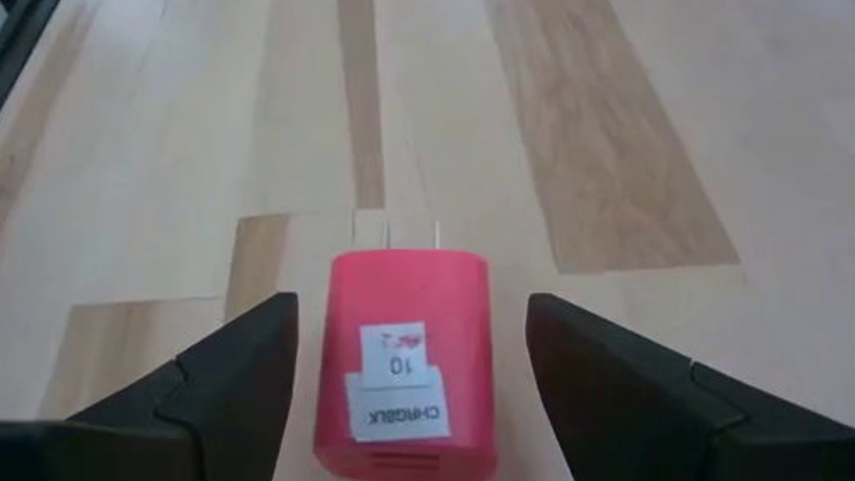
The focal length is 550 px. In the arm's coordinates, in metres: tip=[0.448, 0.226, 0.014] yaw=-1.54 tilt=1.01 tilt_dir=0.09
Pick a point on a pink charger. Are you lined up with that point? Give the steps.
Pink charger: at (403, 415)
Spot straight below the gripper: (414, 312)
Error right in the image: about -0.004 m
Error up in the image: about -0.022 m
Image right, in the arm's axes = (cos(yaw), sin(yaw)) = (cos(-1.54), sin(-1.54)) = (0.031, -1.000)
Image up, in the arm's axes = (-sin(yaw), cos(yaw)) = (1.000, 0.031)
Move = error right * image right + error up * image up = -0.004 * (0.031, -1.000) + (-0.022) * (1.000, 0.031) = (-0.022, 0.003) m
Goal = tip + move = (0.448, 0.226) + (-0.022, 0.003) = (0.426, 0.229) m
Distance to move = sqrt((-0.022)^2 + 0.003^2) = 0.022 m
Lined up (within 0.02 m)? 0.022 >= 0.02, so no
